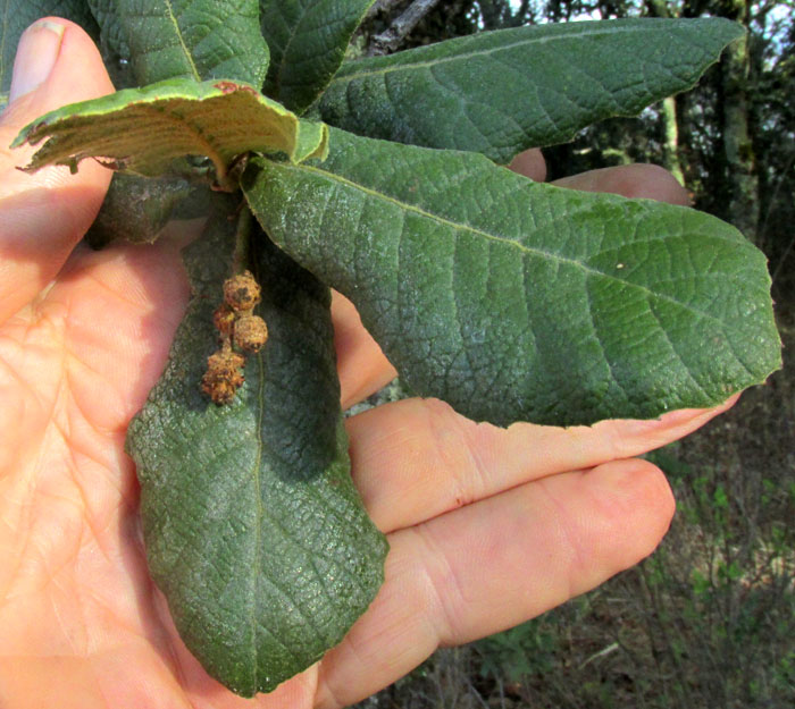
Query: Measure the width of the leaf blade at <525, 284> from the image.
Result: Roughly 3.1 centimeters.
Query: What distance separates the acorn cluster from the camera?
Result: Roughly 16.0 centimeters.
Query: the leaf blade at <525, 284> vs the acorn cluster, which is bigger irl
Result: The leaf blade.
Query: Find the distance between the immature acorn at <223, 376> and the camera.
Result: Roughly 16.1 centimeters.
